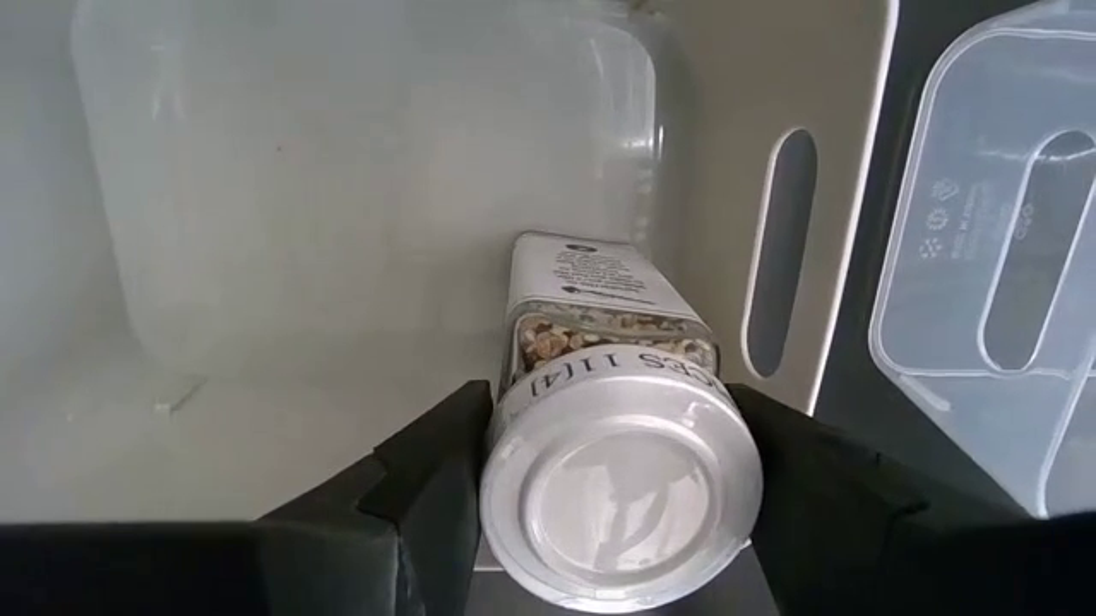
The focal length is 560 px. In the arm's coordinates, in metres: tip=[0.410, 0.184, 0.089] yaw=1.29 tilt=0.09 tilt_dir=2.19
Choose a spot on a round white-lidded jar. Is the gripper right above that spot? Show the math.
Round white-lidded jar: pixel (617, 462)
Where the gripper would land: (603, 405)
Offset right in the image ≈ -0.003 m
Offset up in the image ≈ 0.005 m (measured in the arm's xy plane; from this camera angle, the point appears below the landing spot)
Image right, in the arm's axes = (cos(yaw), sin(yaw)) = (cos(1.29), sin(1.29)) = (0.277, 0.961)
Image up, in the arm's axes = (-sin(yaw), cos(yaw)) = (-0.961, 0.277)
Move = offset right × image right + offset up × image up = -0.003 × (0.277, 0.961) + 0.005 × (-0.961, 0.277) = (-0.006, -0.001) m
Target = tip + move = (0.410, 0.184) + (-0.006, -0.001) = (0.404, 0.183) m
Length of the move = √((-0.006)² + (-0.001)²) = 0.006 m
Lined up (within 0.02 m)? 0.006 < 0.02, so yes
